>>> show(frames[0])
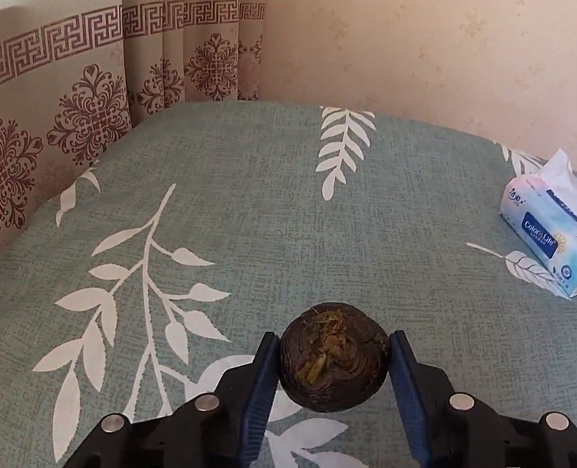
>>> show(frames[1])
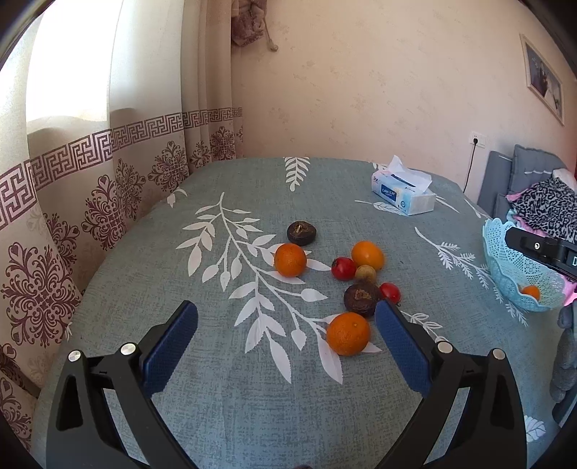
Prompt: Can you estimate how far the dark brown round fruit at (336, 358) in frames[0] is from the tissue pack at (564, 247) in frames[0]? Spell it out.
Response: twenty-four centimetres

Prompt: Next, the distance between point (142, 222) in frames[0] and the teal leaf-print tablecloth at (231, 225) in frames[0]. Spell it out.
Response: eight centimetres

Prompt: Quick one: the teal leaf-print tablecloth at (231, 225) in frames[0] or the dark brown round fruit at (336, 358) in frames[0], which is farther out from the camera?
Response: the teal leaf-print tablecloth

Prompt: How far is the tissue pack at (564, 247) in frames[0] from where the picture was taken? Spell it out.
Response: twenty centimetres

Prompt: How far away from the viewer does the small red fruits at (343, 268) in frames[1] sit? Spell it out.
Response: twenty-five centimetres

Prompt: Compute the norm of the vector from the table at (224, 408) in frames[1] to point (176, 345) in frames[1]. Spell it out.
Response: ten centimetres

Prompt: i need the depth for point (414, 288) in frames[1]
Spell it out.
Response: twenty-four centimetres

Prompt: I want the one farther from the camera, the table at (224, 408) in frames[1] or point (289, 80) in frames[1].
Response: point (289, 80) in frames[1]

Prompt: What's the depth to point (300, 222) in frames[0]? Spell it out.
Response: twenty-six centimetres

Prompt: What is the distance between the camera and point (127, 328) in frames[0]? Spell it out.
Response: seventeen centimetres

